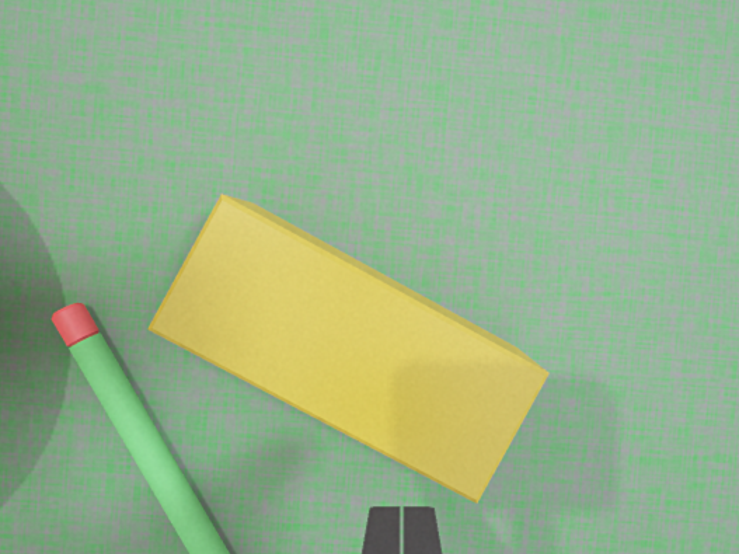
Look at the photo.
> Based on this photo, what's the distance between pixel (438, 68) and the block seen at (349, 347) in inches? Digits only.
4.0
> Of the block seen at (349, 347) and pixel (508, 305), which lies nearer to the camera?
block seen at (349, 347)
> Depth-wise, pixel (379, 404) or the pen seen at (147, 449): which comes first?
pixel (379, 404)
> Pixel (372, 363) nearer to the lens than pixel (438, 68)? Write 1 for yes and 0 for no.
1
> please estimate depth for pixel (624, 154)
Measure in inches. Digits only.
7.2
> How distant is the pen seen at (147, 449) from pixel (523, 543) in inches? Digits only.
5.3
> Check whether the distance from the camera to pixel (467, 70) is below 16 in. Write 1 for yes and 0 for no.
1
